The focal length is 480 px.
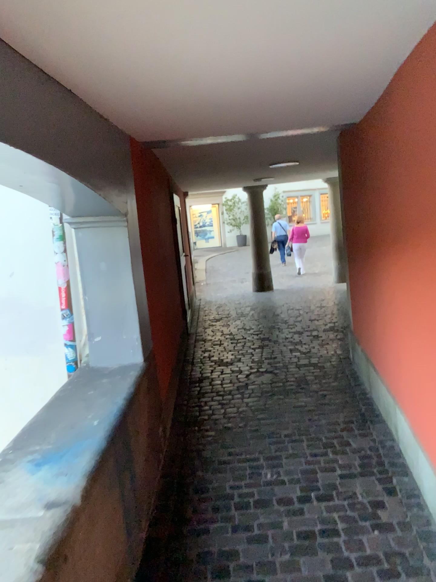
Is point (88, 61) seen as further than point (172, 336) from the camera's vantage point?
No

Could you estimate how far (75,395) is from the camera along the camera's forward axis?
7.64 feet

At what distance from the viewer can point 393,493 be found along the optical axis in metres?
2.40

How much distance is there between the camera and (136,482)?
88.3 inches

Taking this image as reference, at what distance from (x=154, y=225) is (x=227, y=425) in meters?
1.60

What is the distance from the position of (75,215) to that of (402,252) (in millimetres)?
1690

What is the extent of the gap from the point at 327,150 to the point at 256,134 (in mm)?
992

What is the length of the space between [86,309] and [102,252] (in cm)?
34

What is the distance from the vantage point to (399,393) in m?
2.68

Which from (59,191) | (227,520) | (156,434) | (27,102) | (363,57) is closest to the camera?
(27,102)

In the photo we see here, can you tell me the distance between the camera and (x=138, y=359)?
2.76 m

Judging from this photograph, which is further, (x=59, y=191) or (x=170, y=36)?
(x=59, y=191)

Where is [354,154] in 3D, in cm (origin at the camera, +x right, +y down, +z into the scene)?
(96, -91, 338)

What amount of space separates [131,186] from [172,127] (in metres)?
0.41

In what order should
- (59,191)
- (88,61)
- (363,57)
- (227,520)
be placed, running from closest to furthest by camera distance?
(88,61) < (363,57) < (59,191) < (227,520)

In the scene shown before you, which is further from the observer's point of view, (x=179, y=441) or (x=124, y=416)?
(x=179, y=441)

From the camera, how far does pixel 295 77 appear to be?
1966 mm

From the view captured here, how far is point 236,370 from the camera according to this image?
4.62m

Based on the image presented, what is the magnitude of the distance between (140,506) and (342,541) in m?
0.93

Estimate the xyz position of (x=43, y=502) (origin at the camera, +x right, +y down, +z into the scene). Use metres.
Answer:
(-0.51, 0.64, 1.43)

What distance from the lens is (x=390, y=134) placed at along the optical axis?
232cm

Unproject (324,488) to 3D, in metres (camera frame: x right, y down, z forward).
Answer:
(0.55, 1.05, 2.48)

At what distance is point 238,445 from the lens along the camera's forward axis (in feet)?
9.99
